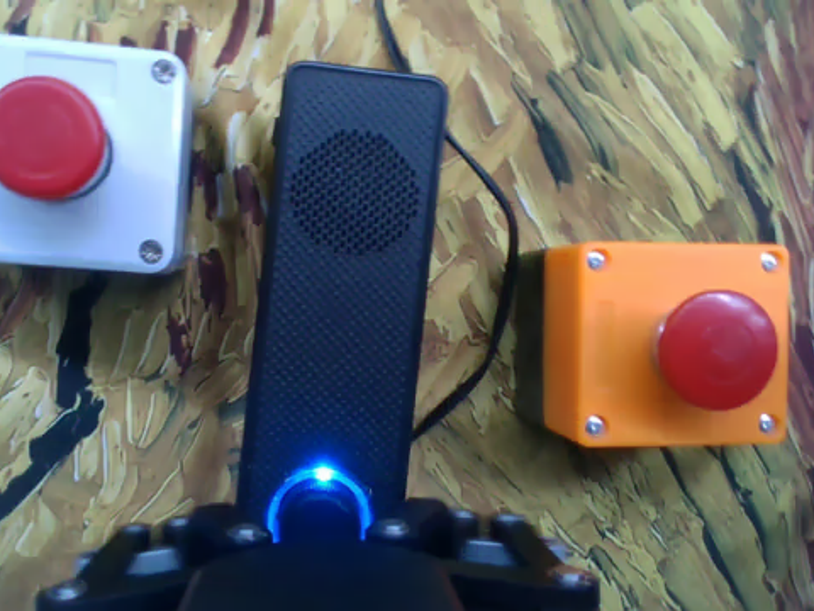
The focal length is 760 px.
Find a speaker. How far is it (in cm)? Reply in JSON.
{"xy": [358, 128], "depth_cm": 26.8}
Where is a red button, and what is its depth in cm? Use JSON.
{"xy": [718, 338], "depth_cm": 24.8}
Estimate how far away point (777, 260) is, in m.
0.28
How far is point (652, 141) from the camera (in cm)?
33.5
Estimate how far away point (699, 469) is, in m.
0.34
